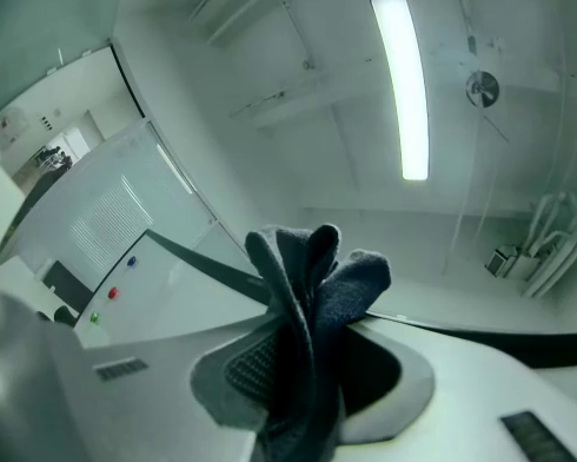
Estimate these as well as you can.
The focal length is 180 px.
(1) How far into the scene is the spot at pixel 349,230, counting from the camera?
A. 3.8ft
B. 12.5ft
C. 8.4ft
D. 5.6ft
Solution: C.
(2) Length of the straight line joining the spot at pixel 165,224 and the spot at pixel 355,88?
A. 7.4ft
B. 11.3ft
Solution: A.
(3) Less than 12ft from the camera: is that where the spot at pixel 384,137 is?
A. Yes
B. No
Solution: A.
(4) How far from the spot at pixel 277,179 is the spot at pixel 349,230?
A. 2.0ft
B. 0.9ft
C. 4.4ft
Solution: C.
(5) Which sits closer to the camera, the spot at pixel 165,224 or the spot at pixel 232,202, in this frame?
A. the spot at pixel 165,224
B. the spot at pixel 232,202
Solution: A.
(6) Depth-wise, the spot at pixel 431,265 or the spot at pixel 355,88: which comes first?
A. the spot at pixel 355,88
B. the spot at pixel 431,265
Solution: A.
